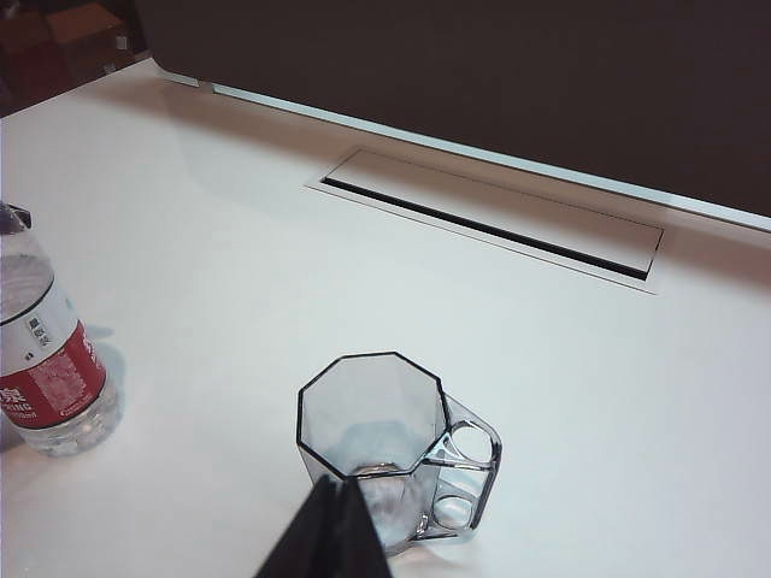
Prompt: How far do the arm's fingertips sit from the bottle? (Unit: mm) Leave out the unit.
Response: 314

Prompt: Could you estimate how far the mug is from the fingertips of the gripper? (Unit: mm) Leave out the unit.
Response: 255

